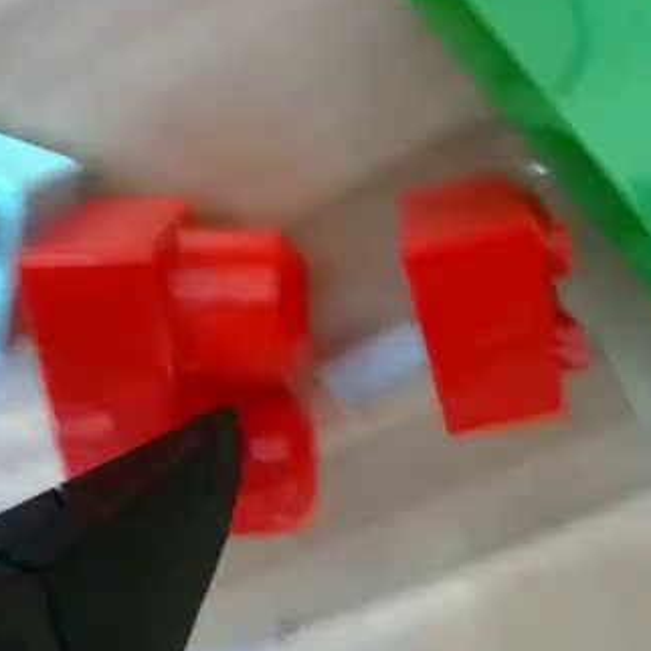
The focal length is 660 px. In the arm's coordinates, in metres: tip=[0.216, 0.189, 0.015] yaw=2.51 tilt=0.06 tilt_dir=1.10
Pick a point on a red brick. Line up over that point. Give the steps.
Red brick: pixel (476, 308)
Going straight down, the gripper lands at: (464, 354)
Offset right in the image ≈ -0.001 m
Offset up in the image ≈ 0.025 m
Image right, in the arm's axes = (cos(yaw), sin(yaw)) = (cos(2.51), sin(2.51)) = (-0.807, 0.590)
Image up, in the arm's axes = (-sin(yaw), cos(yaw)) = (-0.590, -0.807)
Move = offset right × image right + offset up × image up = -0.001 × (-0.807, 0.590) + 0.025 × (-0.590, -0.807) = (-0.014, -0.021) m
Goal = tip + move = (0.216, 0.189) + (-0.014, -0.021) = (0.202, 0.168) m
Length of the move = √((-0.014)² + (-0.021)²) = 0.025 m
Lined up already (within 0.02 m)? 0.025 ≥ 0.02, so no
